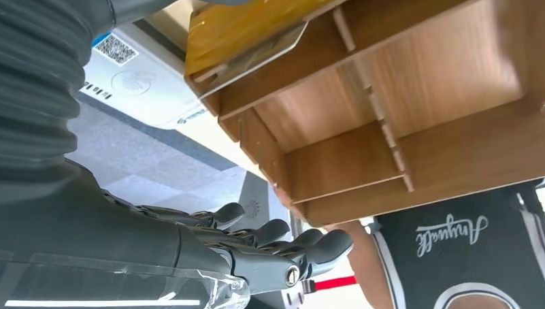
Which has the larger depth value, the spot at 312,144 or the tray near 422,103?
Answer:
the spot at 312,144
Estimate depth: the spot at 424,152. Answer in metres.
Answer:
0.228 m
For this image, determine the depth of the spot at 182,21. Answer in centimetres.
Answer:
22.3 cm
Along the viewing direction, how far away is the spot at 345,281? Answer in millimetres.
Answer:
1481 mm
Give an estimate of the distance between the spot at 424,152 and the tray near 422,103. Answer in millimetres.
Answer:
38 mm
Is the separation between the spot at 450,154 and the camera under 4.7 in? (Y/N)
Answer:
N
